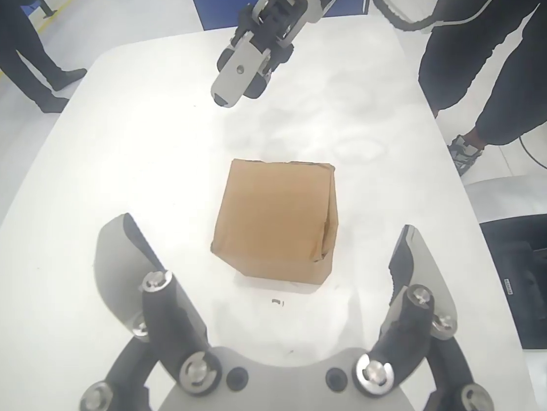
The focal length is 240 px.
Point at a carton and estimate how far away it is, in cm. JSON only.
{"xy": [276, 223], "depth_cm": 16.4}
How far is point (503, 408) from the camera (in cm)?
16.6
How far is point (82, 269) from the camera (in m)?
0.254
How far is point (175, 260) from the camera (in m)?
0.249
